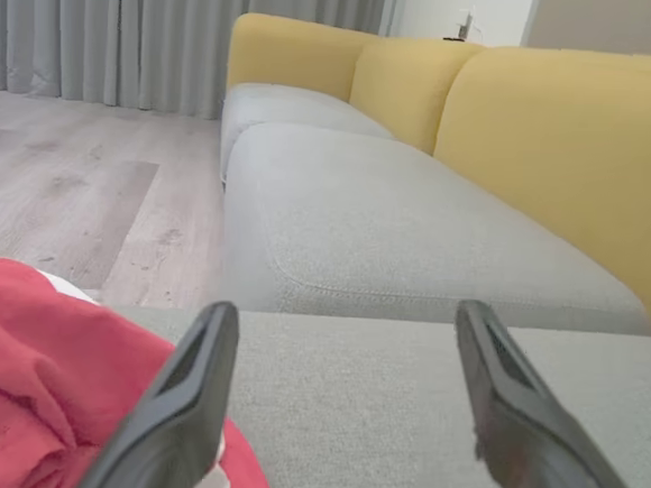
Question: Which of pixel column 420, row 17 and pixel column 445, row 129 is at the greater distance from the camera?
Answer: It's pixel column 420, row 17.

Question: How far is pixel column 391, row 425 from me, looking through this camera? In m, please.
Answer: It's 0.323 metres away.

Question: Any idea how far pixel column 420, row 17 is from pixel column 301, row 103? In m, please.
Answer: About 1.160 metres apart.

Question: Pixel column 301, row 103 — depth? In m, please.
Answer: The camera is 2.136 metres from pixel column 301, row 103.

